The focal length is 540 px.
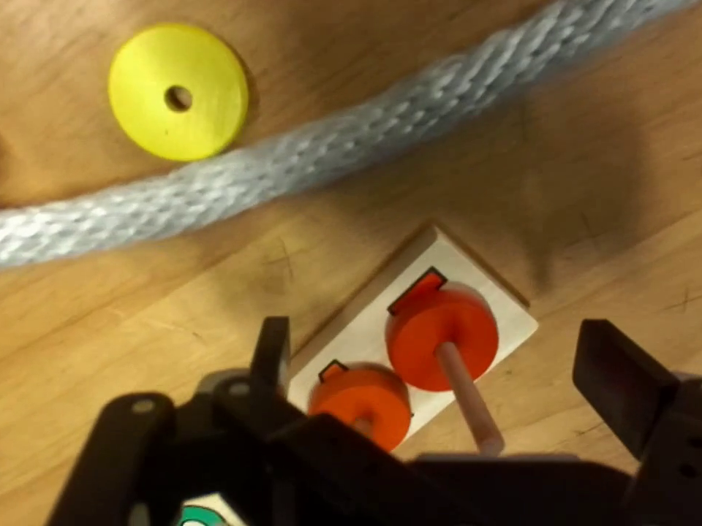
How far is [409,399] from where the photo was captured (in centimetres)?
19.4

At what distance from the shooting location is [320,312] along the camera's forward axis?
0.628ft

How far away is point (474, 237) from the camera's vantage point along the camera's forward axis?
185 mm

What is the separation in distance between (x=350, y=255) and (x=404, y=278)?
0.80 inches

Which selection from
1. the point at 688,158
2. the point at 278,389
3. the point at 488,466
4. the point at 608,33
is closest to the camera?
the point at 488,466

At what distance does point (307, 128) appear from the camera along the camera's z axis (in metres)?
0.154

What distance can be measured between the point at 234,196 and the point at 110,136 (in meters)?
0.041

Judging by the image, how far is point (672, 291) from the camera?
204 millimetres

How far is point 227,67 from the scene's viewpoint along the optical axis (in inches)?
5.61

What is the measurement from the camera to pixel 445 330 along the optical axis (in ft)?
0.570

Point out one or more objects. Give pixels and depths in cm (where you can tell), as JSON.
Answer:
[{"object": "red ring", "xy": [424, 332]}, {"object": "stand", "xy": [368, 332], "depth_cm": 18.4}, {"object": "orange ring", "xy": [372, 395]}]

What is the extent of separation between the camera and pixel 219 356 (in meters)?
0.195

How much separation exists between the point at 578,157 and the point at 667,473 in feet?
0.380

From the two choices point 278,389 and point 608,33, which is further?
point 608,33

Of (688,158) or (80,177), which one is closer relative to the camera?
(80,177)

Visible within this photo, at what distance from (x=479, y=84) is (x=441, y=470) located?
0.334ft

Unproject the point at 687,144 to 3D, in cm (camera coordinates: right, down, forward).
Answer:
(10.9, -3.9, 17.8)

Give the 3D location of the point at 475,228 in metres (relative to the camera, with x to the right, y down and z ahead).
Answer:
(0.042, -0.012, 0.183)
